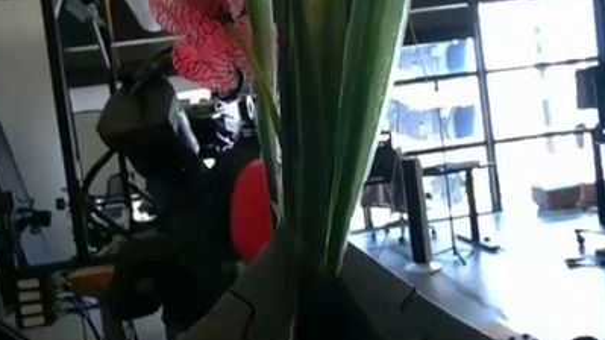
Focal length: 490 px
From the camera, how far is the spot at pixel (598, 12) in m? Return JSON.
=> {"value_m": 4.96}
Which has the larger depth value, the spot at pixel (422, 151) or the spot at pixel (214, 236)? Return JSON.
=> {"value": "spot at pixel (422, 151)"}
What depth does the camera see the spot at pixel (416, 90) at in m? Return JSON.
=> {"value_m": 4.82}
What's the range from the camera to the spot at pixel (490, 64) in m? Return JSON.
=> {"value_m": 4.87}
